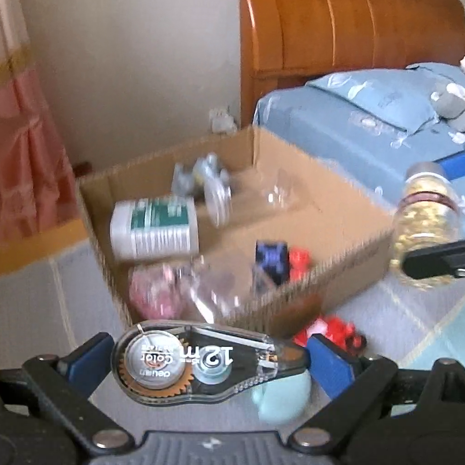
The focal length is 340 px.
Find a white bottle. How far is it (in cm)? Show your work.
Pixel: (155, 231)
Edge pixels: (110, 234), (197, 224)
Apparent span = √((197 - 110)² + (234 - 224)²) = 88 px
True span ≈ 8.3 cm
Depth = focal length · true span / apparent span = 340 · 8.3 / 88 = 32.1 cm
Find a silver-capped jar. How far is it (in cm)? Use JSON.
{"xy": [426, 233], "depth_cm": 15.9}
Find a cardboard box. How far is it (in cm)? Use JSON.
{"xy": [330, 270], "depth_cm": 25.2}
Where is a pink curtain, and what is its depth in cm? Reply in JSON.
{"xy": [4, 123], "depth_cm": 64.1}
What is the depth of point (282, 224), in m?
0.380
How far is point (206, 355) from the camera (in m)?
0.135
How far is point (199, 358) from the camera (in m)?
0.135
